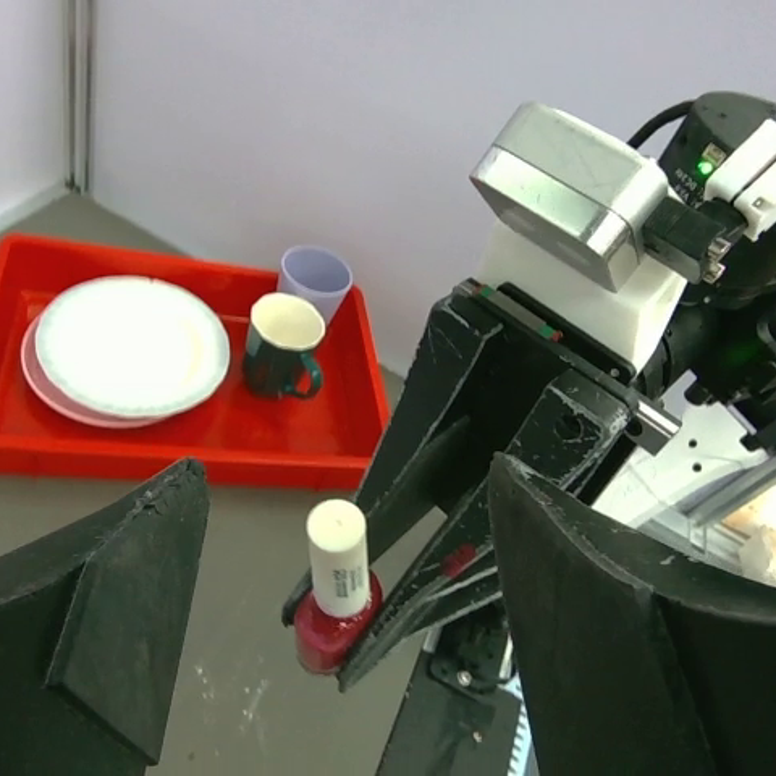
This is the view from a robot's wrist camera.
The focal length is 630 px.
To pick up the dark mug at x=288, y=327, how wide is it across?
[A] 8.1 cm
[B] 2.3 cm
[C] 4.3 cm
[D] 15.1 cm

A

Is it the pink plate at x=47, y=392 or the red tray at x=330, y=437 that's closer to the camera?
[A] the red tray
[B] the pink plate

B

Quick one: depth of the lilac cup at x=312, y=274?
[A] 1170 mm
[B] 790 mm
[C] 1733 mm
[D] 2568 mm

B

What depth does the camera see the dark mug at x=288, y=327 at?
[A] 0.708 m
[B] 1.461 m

A

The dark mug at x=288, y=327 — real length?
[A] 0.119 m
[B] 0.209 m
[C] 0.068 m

A

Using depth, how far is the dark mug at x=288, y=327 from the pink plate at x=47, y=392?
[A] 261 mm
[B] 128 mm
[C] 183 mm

A

